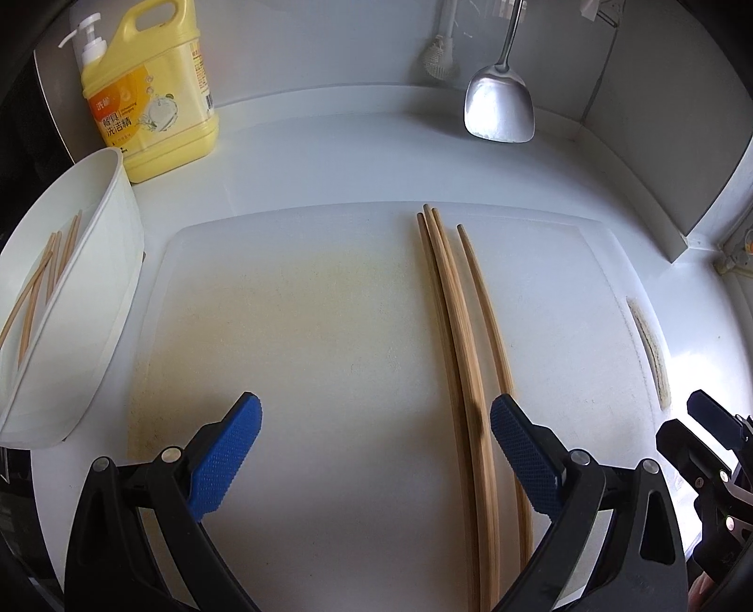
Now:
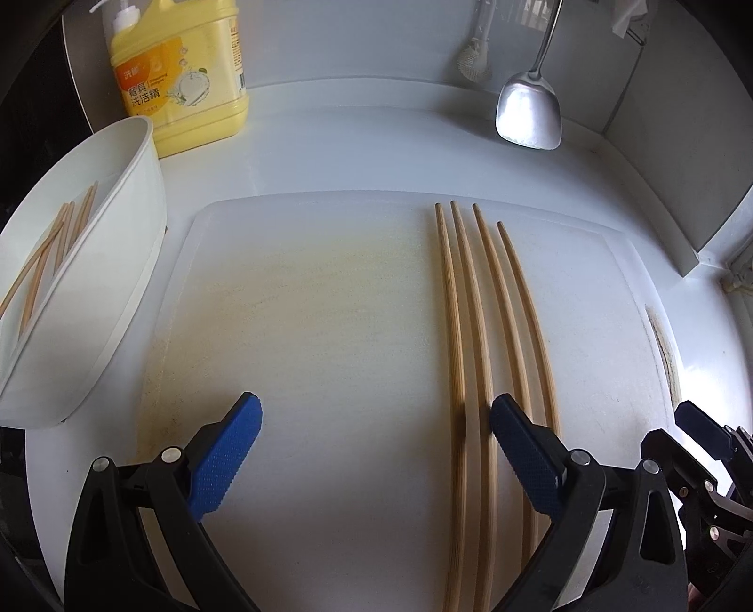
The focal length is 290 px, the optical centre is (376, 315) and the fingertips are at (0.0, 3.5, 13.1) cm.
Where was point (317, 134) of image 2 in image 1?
[285, 148]
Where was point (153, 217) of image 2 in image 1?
[130, 244]
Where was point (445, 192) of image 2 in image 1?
[419, 199]
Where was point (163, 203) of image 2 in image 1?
[139, 229]
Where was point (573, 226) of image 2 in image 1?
[545, 221]
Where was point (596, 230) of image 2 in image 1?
[571, 223]
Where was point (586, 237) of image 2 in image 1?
[559, 231]
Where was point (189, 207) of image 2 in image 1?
[166, 231]
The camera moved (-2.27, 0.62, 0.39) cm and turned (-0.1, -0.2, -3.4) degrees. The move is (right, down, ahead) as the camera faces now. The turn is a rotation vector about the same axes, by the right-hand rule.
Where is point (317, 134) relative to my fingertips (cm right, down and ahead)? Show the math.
In image 1: (285, 148)
Lens distortion: too large to triangulate
Depth by eye ≈ 24.1 cm
Right of the camera ≈ -5.8 cm
Down from the camera ≈ -17.8 cm
From the fingertips = (right, down, depth) - fingertips = (-5.8, -17.8, 24.1) - (0.0, 3.5, 13.1) = (-5.8, -21.3, 11.0) cm
Would closing now pinch that exact spot? no
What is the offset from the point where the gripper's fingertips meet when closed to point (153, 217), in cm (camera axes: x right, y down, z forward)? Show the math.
In image 1: (130, 244)
Lens distortion: too large to triangulate
Depth by eye ≈ 13.8 cm
Right of the camera ≈ -14.5 cm
Down from the camera ≈ -6.4 cm
From the fingertips = (right, down, depth) - fingertips = (-14.5, -6.4, 13.8) - (0.0, 3.5, 13.1) = (-14.5, -9.9, 0.7) cm
Would closing now pinch that exact spot? no
